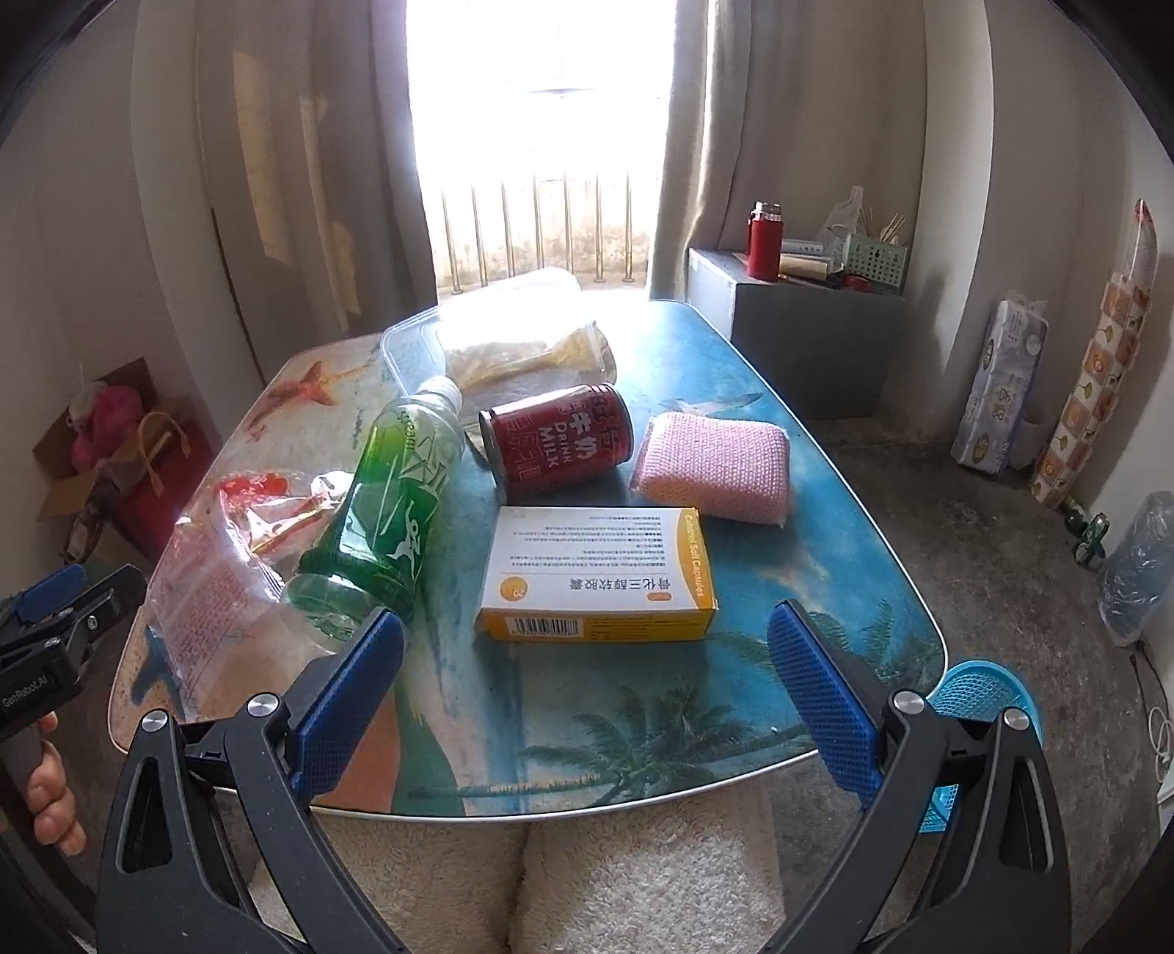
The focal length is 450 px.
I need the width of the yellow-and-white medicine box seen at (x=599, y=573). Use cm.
about 7.6 cm
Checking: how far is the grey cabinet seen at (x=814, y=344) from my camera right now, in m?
about 1.007 m
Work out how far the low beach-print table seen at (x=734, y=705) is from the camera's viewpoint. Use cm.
about 20.0 cm
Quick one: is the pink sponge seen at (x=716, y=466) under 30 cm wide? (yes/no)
yes
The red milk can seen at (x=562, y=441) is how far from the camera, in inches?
about 11.0 in
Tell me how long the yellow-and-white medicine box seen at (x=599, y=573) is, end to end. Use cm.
about 11.8 cm
